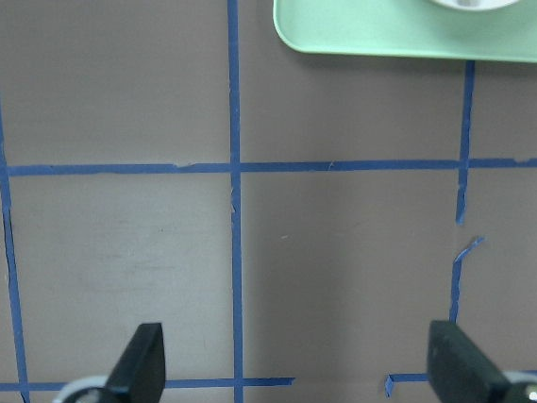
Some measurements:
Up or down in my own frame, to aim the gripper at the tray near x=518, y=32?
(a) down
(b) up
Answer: b
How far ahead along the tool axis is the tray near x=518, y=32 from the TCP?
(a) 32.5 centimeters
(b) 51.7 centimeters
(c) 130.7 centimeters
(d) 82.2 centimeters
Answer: a
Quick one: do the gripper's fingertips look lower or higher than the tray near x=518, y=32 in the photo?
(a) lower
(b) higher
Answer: a
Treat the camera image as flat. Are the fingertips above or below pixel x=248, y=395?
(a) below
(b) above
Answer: b
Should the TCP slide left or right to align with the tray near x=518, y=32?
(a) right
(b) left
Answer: a
